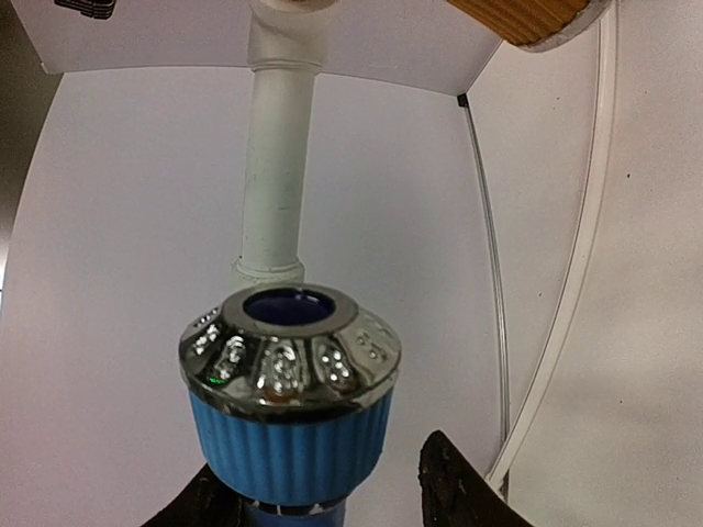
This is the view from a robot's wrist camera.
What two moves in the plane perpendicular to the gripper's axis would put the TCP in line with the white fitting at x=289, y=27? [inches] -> Left: 0.8 inches; up: 4.4 inches
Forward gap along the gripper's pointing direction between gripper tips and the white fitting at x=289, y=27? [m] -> 0.083 metres
